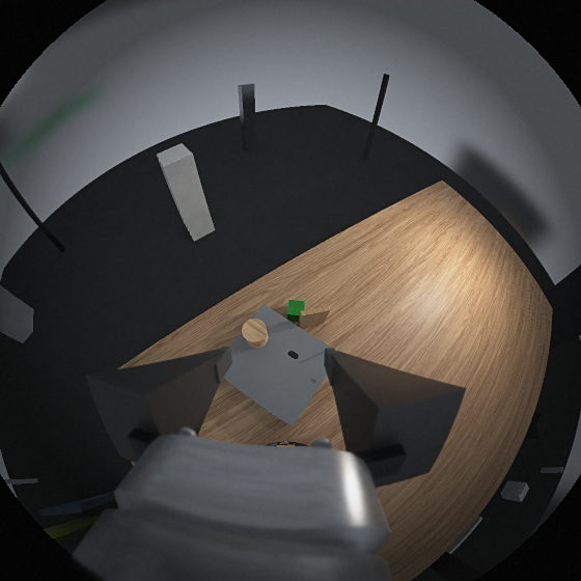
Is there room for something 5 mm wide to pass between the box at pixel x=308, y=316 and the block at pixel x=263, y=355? yes
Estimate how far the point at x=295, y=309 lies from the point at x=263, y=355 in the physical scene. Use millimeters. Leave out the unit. 134
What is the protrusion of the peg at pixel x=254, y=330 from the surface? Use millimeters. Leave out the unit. 56
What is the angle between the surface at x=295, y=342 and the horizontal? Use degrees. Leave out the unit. 0
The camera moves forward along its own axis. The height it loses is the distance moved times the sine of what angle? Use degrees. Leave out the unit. 62
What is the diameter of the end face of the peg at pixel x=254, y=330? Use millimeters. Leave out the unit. 51
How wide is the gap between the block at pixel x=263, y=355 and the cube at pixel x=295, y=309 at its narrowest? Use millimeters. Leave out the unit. 11
